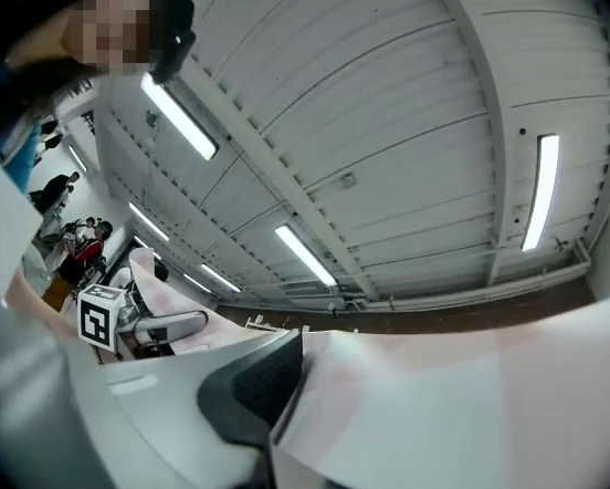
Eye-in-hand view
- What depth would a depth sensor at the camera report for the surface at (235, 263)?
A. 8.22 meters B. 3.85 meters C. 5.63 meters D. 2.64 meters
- B.
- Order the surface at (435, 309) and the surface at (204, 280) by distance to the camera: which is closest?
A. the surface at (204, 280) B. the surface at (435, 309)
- B.
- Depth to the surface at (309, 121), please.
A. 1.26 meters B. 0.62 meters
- A.
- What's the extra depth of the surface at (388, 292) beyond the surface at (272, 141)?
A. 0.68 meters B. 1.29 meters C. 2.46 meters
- B.
